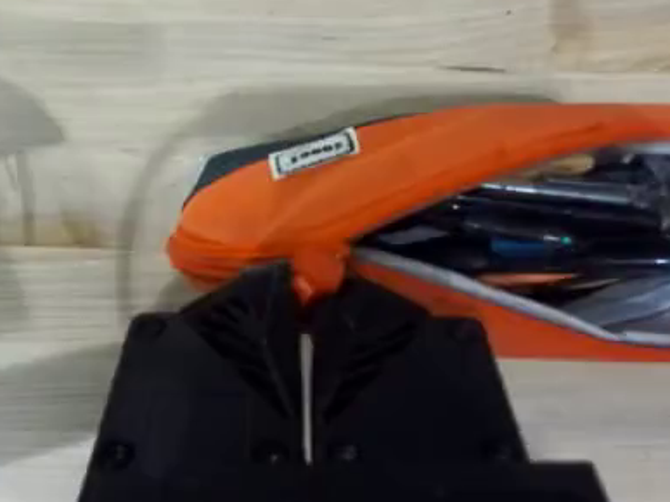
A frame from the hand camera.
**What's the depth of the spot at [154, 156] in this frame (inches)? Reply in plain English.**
Seen from the camera, the spot at [154, 156] lies at a depth of 11.6 in.

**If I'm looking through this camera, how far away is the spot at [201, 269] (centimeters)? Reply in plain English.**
Relative to the camera, the spot at [201, 269] sits at a depth of 22.2 cm.

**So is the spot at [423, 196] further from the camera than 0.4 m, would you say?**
no

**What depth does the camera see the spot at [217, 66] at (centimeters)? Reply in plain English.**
In this image, the depth of the spot at [217, 66] is roughly 29.1 cm.

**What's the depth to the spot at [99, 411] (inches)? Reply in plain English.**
In this image, the depth of the spot at [99, 411] is roughly 12.0 in.

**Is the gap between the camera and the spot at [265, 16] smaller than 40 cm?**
yes

